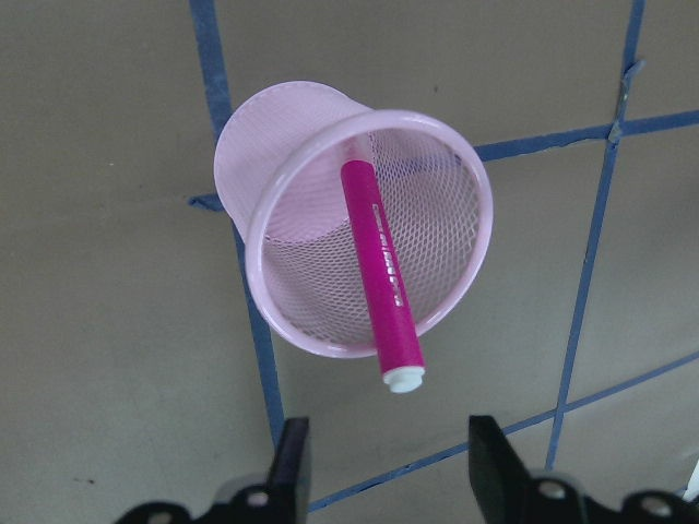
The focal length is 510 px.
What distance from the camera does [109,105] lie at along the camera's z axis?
0.209 meters

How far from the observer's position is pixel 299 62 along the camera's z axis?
8.98 inches

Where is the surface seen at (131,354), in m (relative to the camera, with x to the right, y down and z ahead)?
(-0.114, 0.048, 0.262)

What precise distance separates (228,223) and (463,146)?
0.130 meters

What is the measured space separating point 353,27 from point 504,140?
0.111 metres

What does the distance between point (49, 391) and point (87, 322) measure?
0.044 metres

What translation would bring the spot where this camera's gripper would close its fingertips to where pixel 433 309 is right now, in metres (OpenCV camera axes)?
(0.020, -0.039, 0.037)

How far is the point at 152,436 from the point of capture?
289 millimetres

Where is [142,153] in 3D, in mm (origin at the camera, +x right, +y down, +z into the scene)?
(-91, -47, 221)

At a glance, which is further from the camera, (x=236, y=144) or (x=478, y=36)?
(x=478, y=36)

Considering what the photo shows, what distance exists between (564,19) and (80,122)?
244 mm

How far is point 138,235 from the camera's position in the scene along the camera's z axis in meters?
0.236

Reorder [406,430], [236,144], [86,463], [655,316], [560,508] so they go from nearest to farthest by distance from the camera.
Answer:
[560,508] < [236,144] < [86,463] < [406,430] < [655,316]

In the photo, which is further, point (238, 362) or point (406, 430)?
point (406, 430)

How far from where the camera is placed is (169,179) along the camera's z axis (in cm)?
23.0

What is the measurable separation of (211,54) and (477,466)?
0.187m

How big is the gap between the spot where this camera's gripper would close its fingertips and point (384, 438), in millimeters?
217

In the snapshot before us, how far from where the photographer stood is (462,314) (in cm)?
33.9

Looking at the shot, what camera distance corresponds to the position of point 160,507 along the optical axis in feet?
0.341

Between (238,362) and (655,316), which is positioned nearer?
(238,362)

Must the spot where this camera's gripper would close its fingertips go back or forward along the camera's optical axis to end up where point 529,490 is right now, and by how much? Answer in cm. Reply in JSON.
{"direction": "back", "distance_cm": 4.9}

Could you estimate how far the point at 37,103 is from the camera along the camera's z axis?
199 millimetres

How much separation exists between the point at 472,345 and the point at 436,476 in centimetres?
12.7

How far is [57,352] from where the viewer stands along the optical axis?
246mm

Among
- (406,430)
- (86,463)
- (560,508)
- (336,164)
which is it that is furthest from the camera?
(406,430)

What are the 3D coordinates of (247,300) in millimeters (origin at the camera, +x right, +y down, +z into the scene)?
(-56, 21, 273)

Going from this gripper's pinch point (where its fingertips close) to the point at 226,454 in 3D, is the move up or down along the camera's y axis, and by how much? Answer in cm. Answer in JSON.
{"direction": "down", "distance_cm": 6.2}
